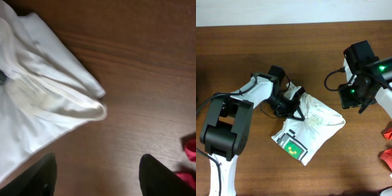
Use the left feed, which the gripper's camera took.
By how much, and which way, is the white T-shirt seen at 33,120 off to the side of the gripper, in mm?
100 millimeters left, more or less.

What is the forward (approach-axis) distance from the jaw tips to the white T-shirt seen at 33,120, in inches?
6.4 inches in the pointing direction.

